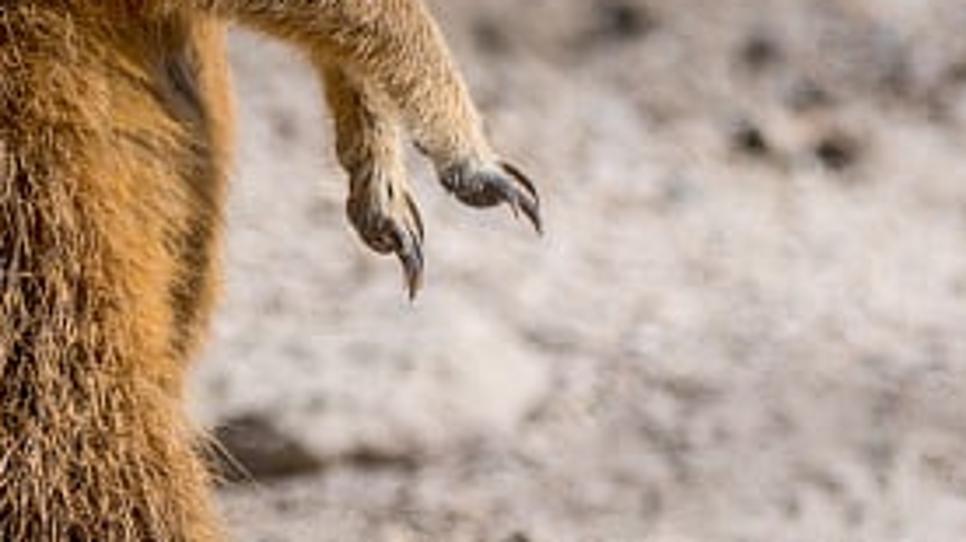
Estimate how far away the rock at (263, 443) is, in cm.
757.0
